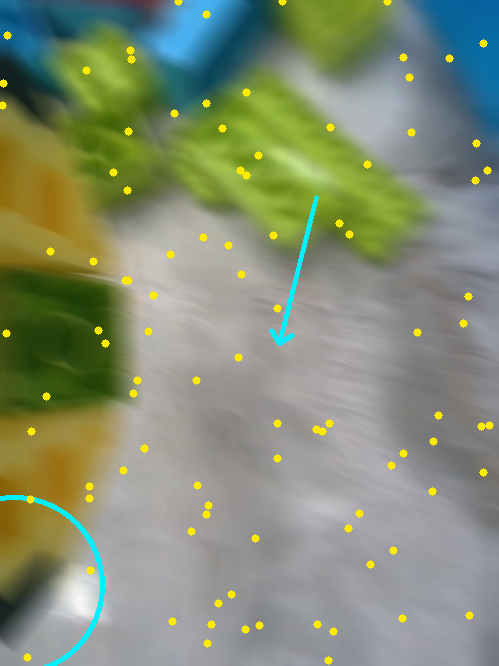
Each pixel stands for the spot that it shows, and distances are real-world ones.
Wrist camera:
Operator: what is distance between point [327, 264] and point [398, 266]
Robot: A straight line from point [327, 264] to point [398, 266] would be 2.9 centimetres long.
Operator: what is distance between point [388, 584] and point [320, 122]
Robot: Measured point to point, point [388, 584] and point [320, 122] are 17.9 centimetres apart.
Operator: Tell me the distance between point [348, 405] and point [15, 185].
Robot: The direct distance between point [348, 405] and point [15, 185] works out to 13.1 centimetres.
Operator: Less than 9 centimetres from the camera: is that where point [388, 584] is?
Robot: no
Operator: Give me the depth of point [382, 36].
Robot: The estimated depth of point [382, 36] from the camera is 17.6 centimetres.
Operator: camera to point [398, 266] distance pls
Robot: Point [398, 266] appears at a camera distance of 16.6 centimetres.
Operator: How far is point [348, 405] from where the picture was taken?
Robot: In camera coordinates, point [348, 405] has a depth of 15.6 centimetres.
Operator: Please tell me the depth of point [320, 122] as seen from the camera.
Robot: By my estimate, point [320, 122] is 16.7 centimetres from the camera.
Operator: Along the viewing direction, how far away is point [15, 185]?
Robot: The distance between the lens and point [15, 185] is 5.8 centimetres.
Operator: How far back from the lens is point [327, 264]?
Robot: Point [327, 264] appears at a camera distance of 16.7 centimetres.
